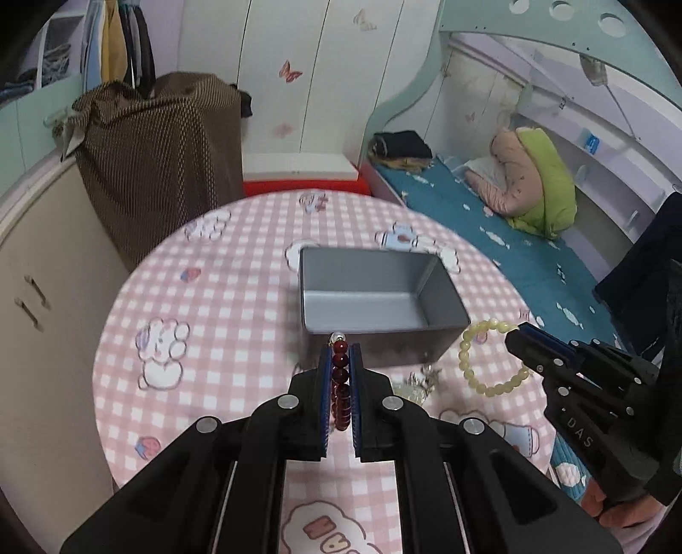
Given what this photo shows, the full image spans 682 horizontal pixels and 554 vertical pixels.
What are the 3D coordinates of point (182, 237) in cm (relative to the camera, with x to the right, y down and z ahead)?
(-22.7, -6.9, 32.1)

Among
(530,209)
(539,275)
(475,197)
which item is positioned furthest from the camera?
(475,197)

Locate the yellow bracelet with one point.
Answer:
[481, 362]

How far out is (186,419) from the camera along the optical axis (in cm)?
17.3

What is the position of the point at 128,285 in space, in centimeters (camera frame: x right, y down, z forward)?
(-26.7, 0.0, 24.9)

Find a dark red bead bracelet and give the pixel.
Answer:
(341, 375)

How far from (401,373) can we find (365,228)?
232mm

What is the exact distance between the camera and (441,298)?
254mm

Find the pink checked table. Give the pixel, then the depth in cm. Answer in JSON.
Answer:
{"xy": [221, 323], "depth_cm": 24.5}

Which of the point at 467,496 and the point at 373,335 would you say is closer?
the point at 467,496

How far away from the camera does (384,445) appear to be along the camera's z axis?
6.0 cm

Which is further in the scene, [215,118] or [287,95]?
[287,95]

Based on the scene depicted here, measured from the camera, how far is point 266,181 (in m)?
1.193

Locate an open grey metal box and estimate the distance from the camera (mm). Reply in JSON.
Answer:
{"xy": [375, 298], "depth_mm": 301}

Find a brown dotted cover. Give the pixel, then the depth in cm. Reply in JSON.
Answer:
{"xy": [157, 162], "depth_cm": 57.1}

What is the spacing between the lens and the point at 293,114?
1.241 meters

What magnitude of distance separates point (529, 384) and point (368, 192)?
1.293m

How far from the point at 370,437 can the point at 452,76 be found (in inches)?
74.44

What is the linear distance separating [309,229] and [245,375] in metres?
0.229

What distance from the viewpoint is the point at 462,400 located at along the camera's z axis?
0.747 feet

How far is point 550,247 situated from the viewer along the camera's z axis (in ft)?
3.808

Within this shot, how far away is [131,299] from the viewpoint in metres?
0.237
